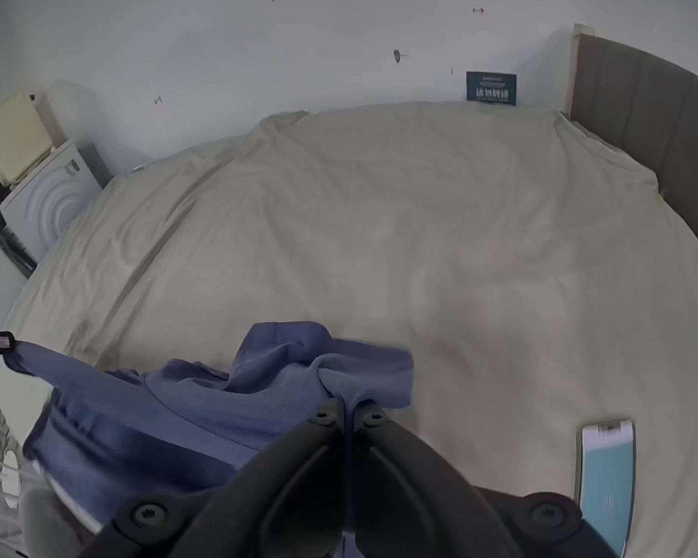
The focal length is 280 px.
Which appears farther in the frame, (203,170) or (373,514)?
(203,170)

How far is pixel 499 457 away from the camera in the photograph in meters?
0.20

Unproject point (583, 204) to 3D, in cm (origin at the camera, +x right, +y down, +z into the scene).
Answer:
(38.0, -12.0, 34.3)

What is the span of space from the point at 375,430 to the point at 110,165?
6.098 feet

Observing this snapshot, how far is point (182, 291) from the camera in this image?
40.1cm

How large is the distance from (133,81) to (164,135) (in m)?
0.32

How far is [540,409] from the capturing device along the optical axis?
0.21 metres

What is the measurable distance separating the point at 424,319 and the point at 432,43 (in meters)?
0.87

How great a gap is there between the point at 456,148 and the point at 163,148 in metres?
1.26

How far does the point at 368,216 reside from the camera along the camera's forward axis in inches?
16.67

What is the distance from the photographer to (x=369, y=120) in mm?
701

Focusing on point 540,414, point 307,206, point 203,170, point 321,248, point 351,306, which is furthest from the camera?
point 203,170

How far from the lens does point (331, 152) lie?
598 millimetres

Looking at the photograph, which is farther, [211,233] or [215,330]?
[211,233]

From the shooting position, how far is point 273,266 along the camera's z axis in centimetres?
39.5

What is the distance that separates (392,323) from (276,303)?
0.15m

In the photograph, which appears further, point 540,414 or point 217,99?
point 217,99

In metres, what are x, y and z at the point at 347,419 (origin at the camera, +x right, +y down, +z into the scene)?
(0.000, 0.053, 0.099)

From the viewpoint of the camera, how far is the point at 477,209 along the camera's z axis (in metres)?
0.39

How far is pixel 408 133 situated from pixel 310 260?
1.432 ft

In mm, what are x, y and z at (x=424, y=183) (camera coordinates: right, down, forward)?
(131, -166, 459)

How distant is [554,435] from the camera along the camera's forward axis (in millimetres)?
193

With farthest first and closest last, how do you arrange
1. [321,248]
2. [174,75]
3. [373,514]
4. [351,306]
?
[174,75] > [321,248] > [351,306] > [373,514]
